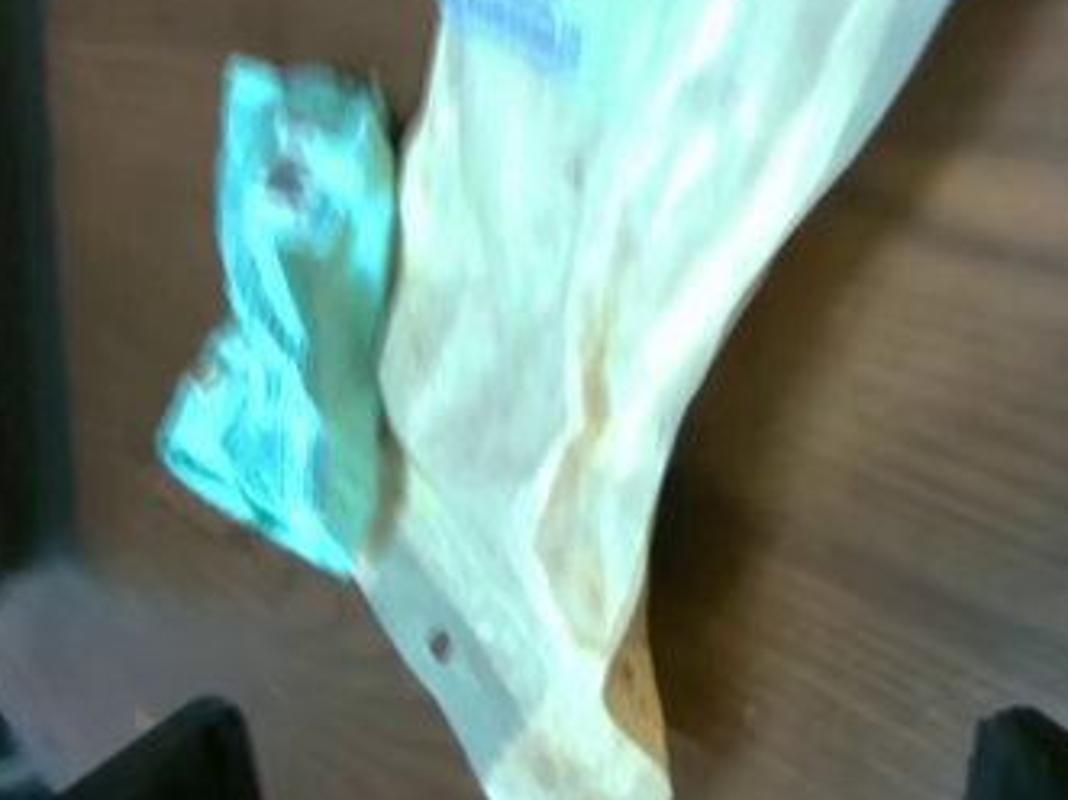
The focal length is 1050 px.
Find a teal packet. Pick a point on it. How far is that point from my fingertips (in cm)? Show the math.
Where the fingertips would meet: at (640, 757), depth ~ 9.5 cm
Teal packet: at (269, 440), depth ~ 26.8 cm
Forward = object depth - fingertip depth = 26.8 - 9.5 = 17.3 cm
Right of the fingertips ~ -9.5 cm
Down from the fingertips ~ -1.8 cm
Distance = sqrt(forward**2 + right**2 + down**2) = sqrt(17.3**2 + (-9.5)**2 + (-1.8)**2) = 19.8 cm
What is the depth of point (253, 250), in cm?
25.7
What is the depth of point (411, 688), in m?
0.31
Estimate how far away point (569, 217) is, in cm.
18.2
